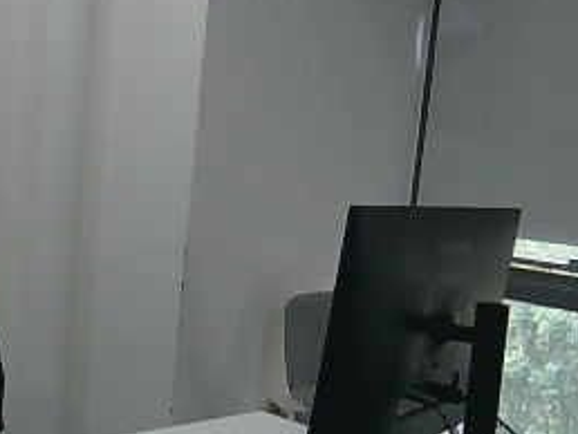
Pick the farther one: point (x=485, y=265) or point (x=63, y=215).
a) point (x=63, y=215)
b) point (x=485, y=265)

a

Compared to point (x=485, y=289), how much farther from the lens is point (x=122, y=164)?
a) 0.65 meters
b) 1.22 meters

b

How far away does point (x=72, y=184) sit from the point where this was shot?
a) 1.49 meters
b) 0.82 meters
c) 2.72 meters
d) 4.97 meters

c

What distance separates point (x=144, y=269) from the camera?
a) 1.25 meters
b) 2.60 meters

b

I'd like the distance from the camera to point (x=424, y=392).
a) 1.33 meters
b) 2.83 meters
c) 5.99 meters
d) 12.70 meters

a

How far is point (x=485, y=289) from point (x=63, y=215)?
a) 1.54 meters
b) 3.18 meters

a

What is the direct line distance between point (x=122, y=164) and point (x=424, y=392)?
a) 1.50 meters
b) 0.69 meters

a

